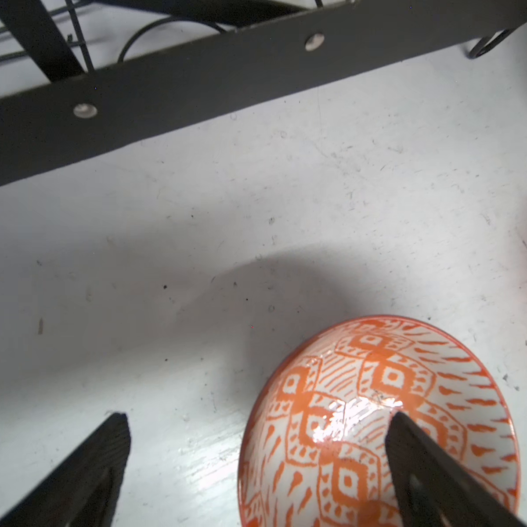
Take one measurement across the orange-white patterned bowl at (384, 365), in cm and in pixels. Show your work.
Physical span ≈ 11.0 cm
Opposite edges: (247, 424), (510, 416)
Span in pixels = √((510 − 247)² + (424 − 416)²) = 263 px
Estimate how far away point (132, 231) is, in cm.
16.7
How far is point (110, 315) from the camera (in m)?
0.163
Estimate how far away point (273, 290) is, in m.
0.173
